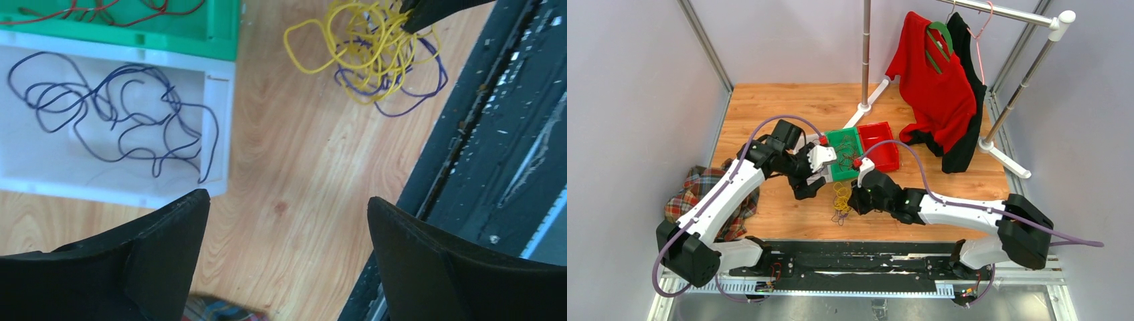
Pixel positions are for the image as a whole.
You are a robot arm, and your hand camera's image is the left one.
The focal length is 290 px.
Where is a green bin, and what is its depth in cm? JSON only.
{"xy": [223, 34], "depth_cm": 23.1}
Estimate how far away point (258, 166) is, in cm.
30.1
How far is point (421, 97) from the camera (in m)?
0.28
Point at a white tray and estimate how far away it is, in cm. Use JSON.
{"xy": [217, 143], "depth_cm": 25.4}
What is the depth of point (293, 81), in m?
0.28
